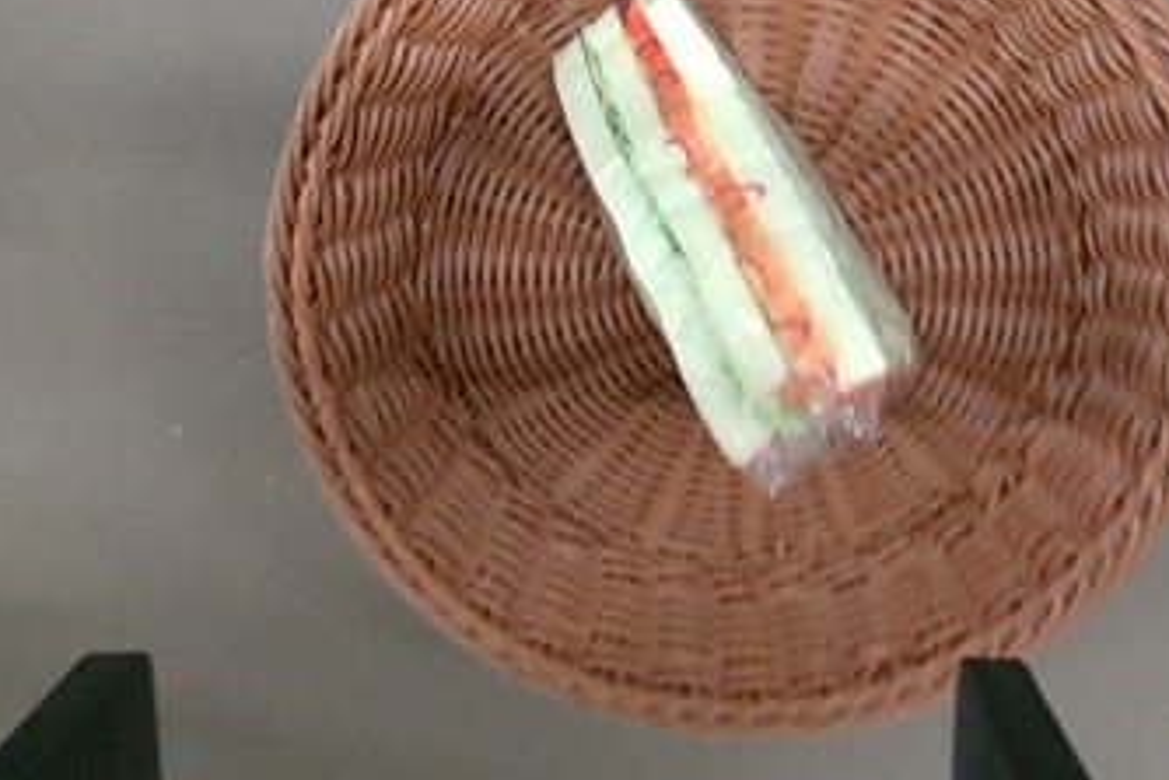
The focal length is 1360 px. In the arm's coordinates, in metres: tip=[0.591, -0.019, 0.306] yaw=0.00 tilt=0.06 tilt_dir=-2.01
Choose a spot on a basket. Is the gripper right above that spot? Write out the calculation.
Basket: pixel (1041, 89)
Going straight down, the gripper lands at: (636, 269)
Gap right in the picture: about 0.126 m
Gap up in the picture: about 0.039 m
Picture right, in the arm's axes = (cos(yaw), sin(yaw)) = (cos(0.00), sin(0.00)) = (1.000, 0.000)
Picture up, in the arm's axes = (-sin(yaw), cos(yaw)) = (0.000, 1.000)
Move = gap right * picture right + gap up * picture up = 0.126 * (1.000, 0.000) + 0.039 * (0.000, 1.000) = (0.126, 0.039) m
Goal = tip + move = (0.591, -0.019) + (0.126, 0.039) = (0.717, 0.020) m
Length of the move = sqrt(0.126^2 + 0.039^2) = 0.132 m
Lined up (within 0.02 m)? 0.132 >= 0.02, so no
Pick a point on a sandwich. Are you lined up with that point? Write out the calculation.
Sandwich: pixel (726, 239)
Going straight down, the gripper lands at: (636, 269)
Gap right in the picture: about 0.024 m
Gap up in the picture: about 0.009 m
Picture right, in the arm's axes = (cos(yaw), sin(yaw)) = (cos(0.00), sin(0.00)) = (1.000, 0.000)
Picture up, in the arm's axes = (-sin(yaw), cos(yaw)) = (0.000, 1.000)
Move = gap right * picture right + gap up * picture up = 0.024 * (1.000, 0.000) + 0.009 * (0.000, 1.000) = (0.024, 0.009) m
Goal = tip + move = (0.591, -0.019) + (0.024, 0.009) = (0.615, -0.010) m
Length of the move = sqrt(0.024^2 + 0.009^2) = 0.026 m
Lined up (within 0.02 m)? 0.026 >= 0.02, so no
